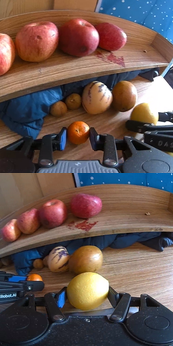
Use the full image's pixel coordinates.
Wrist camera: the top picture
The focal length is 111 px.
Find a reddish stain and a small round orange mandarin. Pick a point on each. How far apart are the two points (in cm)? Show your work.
Reddish stain: at (113, 58), depth ≈ 19.7 cm
Small round orange mandarin: at (78, 132), depth ≈ 13.3 cm
Offset across the image ≈ 14.1 cm
Depth offset = 19.7 - 13.3 = 6.4 cm
Distance = √(offset across the image² + depth offset²) = √(14.1² + 6.4²) = 15.5 cm
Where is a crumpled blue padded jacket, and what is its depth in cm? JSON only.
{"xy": [25, 110], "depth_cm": 14.2}
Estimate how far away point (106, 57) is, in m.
0.194
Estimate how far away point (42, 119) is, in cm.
16.5
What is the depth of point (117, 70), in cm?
18.4
